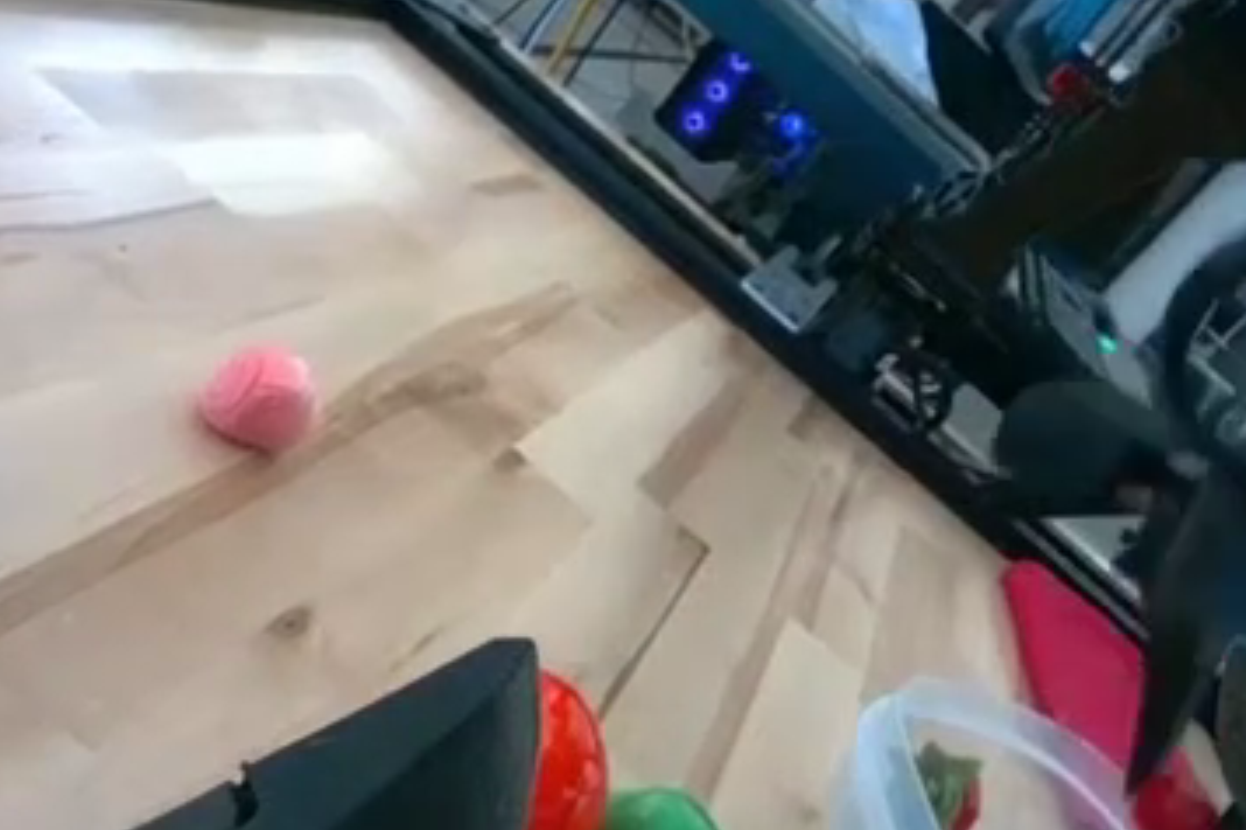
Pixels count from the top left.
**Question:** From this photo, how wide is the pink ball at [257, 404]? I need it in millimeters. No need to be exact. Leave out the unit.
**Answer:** 34

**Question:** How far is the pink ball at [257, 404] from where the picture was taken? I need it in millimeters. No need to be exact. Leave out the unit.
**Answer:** 363

